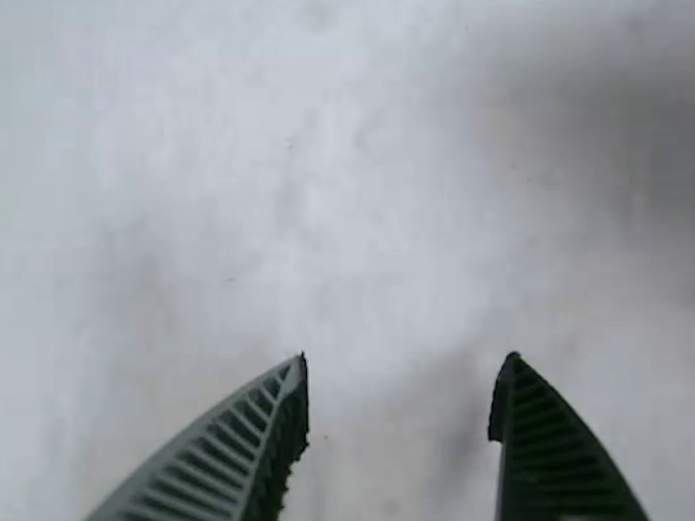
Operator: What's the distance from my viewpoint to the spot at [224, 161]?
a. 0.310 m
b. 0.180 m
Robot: b
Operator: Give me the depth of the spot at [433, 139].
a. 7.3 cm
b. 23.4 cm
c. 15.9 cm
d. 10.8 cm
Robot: c
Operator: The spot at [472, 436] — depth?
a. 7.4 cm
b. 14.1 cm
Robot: b
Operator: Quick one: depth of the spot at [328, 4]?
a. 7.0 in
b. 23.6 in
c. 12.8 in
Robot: a
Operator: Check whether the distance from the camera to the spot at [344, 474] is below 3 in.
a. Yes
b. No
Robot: b
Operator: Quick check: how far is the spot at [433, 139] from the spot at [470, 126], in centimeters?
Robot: 1.0 cm
